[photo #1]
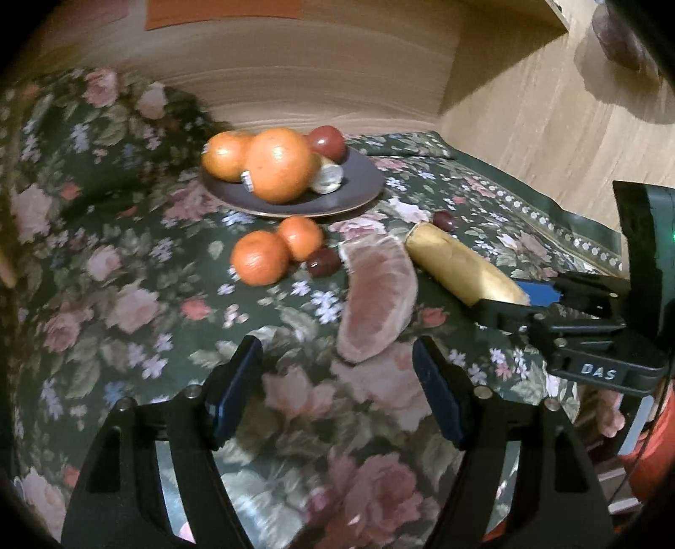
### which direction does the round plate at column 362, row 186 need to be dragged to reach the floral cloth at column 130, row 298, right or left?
left

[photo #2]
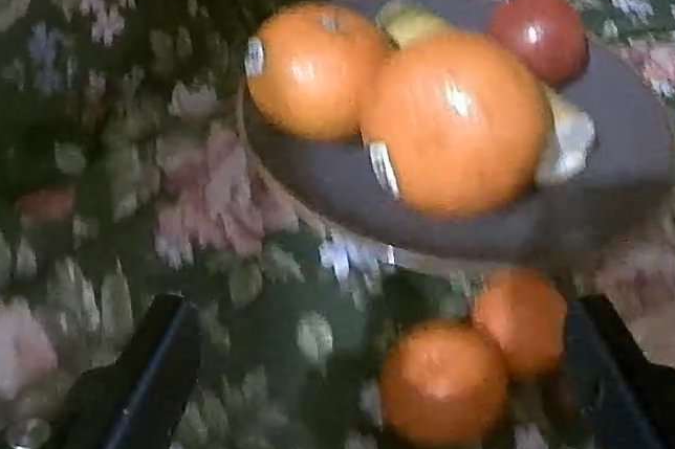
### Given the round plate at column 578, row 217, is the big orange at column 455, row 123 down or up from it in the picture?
up

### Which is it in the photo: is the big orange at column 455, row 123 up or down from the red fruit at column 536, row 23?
down

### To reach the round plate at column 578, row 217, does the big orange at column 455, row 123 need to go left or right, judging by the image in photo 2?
right

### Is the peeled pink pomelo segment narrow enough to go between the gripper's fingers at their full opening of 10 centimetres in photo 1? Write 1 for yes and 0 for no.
1

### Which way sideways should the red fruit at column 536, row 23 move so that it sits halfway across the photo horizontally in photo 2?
left

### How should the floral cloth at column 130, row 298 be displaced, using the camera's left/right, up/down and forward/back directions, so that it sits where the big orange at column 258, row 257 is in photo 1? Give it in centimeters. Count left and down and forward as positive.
[-9.6, -2.6, 1.5]

